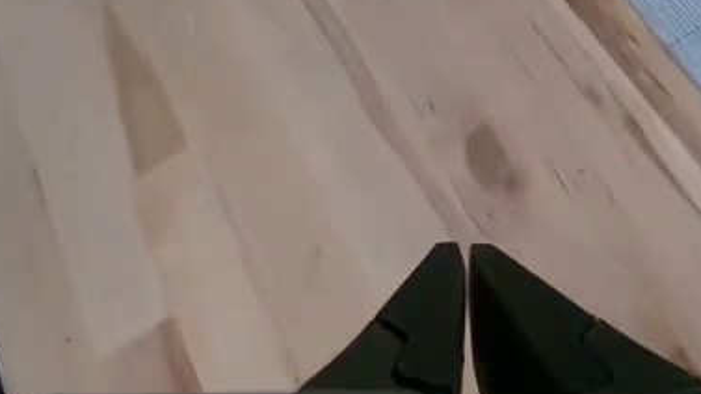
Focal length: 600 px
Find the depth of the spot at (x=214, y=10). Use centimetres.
approximately 31.3cm
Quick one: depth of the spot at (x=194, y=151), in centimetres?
approximately 29.8cm
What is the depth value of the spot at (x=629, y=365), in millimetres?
approximately 60mm
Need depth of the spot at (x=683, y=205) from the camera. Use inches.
approximately 8.4in
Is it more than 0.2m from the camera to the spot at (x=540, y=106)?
yep
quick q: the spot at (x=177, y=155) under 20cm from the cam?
nope
